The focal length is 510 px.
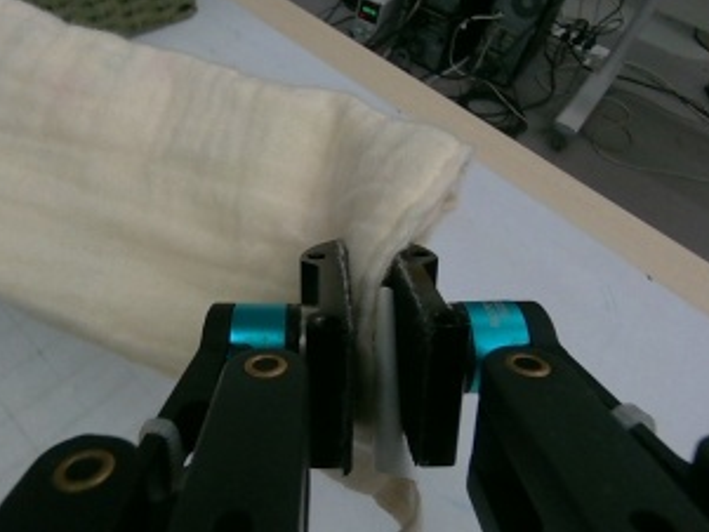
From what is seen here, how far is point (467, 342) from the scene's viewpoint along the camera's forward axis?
7.8cm

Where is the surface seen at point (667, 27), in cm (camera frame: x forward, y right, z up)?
(220.6, 128.1, 98.4)

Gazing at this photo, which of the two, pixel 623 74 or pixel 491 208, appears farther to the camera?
pixel 623 74

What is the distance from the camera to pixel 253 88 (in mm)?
144

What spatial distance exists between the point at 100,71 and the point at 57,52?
0.018 meters

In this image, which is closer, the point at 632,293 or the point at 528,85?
the point at 632,293

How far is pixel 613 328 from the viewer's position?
0.302m

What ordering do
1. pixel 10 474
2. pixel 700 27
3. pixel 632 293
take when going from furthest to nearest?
pixel 700 27 → pixel 632 293 → pixel 10 474

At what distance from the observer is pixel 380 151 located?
0.121 m

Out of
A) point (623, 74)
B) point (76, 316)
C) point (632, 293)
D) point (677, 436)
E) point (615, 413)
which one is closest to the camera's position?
point (615, 413)

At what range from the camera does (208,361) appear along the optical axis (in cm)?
7.6

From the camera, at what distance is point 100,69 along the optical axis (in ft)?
0.491

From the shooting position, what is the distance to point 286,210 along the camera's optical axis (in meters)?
0.131

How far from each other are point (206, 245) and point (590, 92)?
174.7 cm

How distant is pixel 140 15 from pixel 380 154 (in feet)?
1.123

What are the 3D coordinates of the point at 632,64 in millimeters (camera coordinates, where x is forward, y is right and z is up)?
(1947, 1008, 735)

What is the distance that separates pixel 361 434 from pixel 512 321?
0.033 meters

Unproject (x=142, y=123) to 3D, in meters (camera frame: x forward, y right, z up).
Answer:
(0.140, -0.060, 0.041)

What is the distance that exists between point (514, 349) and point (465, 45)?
171.7cm

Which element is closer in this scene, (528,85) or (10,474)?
(10,474)

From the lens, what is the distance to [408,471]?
89mm

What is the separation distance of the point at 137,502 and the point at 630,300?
0.326 metres

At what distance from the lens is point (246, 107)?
139 millimetres
